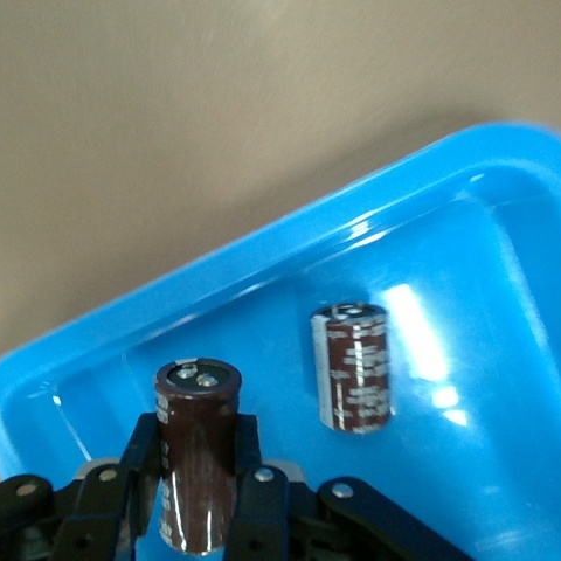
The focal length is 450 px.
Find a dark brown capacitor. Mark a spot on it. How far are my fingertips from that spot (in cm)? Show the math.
Where the fingertips would meet: at (197, 456), depth ≈ 16.4 cm
Dark brown capacitor: at (347, 330), depth ≈ 17.1 cm
Forward = object depth - fingertip depth = 17.1 - 16.4 = 0.7 cm
Right of the fingertips ≈ 5.6 cm
Down from the fingertips ≈ -4.5 cm
Total distance = sqrt(forward^2 + right^2 + down^2) = sqrt(0.7^2 + 5.6^2 + (-4.5)^2) = 7.2 cm
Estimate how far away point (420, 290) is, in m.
0.192
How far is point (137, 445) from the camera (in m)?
0.137
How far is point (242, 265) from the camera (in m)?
0.170
